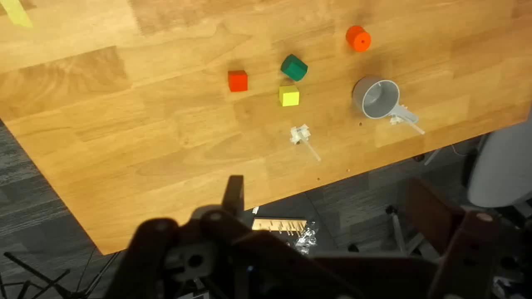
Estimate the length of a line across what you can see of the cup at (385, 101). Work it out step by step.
Actual span ~ 8.1 cm
Endpoints: (384, 116), (388, 80)
Span in the image = sqrt((388 - 384)**2 + (116 - 80)**2) = 36 px
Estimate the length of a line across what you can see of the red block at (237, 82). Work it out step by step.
Actual span ~ 3.8 cm
Endpoints: (237, 70), (237, 91)
Span in the image = 91 - 70 = 21 px
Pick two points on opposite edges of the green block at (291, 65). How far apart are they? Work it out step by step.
Actual span ~ 4.7 cm
Endpoints: (284, 60), (303, 75)
Span in the image = sqrt((303 - 284)**2 + (75 - 60)**2) = 24 px
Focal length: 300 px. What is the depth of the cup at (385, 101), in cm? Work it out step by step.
Distance from the camera = focal length * actual span / span in the image = 300 * 8.1 / 36 = 67.5 cm
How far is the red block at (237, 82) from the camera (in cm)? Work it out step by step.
Distance from the camera = focal length * actual span / span in the image = 300 * 3.8 / 21 = 54.3 cm
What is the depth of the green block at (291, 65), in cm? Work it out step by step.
Distance from the camera = focal length * actual span / span in the image = 300 * 4.7 / 24 = 58.8 cm
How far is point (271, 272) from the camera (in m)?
0.081
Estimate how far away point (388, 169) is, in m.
2.032
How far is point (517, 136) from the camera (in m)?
1.285
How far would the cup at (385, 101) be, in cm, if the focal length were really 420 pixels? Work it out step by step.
Distance from the camera = focal length * actual span / span in the image = 420 * 8.1 / 36 = 94.5 cm
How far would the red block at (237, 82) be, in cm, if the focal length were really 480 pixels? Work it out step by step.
Distance from the camera = focal length * actual span / span in the image = 480 * 3.8 / 21 = 86.9 cm
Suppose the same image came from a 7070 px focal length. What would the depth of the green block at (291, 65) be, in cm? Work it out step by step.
Distance from the camera = focal length * actual span / span in the image = 7070 * 4.7 / 24 = 1384.5 cm
